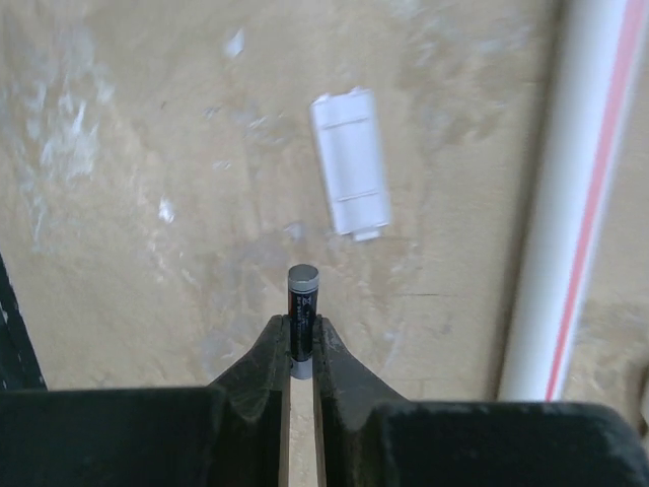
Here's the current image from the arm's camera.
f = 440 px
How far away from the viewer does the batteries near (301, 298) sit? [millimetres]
128 mm
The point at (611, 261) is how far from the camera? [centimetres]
20.9 cm
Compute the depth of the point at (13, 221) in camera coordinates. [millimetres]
174 mm
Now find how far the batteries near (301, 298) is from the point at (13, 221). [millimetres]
131 mm
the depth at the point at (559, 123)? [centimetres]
16.8 cm
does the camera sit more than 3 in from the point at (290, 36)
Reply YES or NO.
YES
